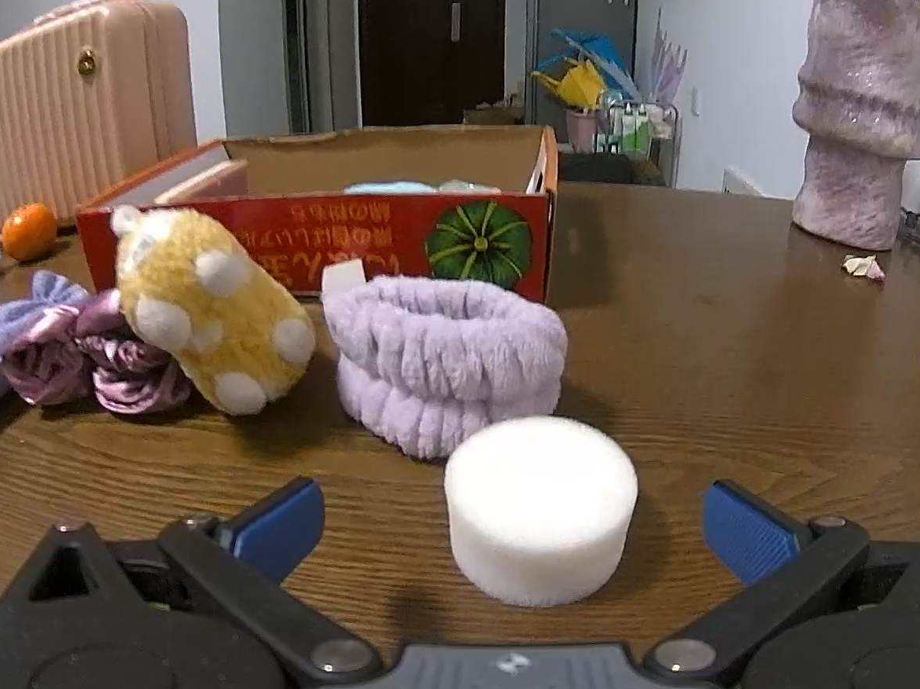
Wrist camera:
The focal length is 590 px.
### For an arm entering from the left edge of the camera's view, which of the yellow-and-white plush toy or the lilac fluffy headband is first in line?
the yellow-and-white plush toy

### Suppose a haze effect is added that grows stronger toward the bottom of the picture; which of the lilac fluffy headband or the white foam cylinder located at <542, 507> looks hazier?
the white foam cylinder

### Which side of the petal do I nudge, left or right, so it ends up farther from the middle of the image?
left

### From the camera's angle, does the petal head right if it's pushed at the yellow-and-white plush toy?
no

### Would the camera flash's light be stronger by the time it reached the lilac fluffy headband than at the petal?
yes

